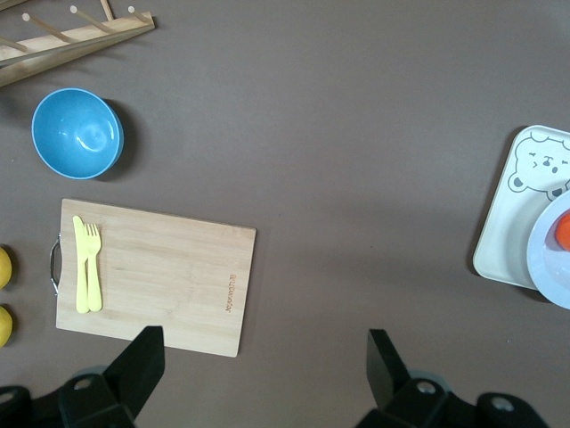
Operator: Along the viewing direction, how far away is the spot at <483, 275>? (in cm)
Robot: Roughly 59.4 cm.
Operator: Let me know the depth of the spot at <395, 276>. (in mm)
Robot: I'd estimate 605 mm.
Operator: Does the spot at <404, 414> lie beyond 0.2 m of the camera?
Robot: Nope.
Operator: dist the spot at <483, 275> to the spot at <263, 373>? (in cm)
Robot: Around 42.9 cm, point to point.
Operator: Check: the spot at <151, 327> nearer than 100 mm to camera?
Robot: Nope.
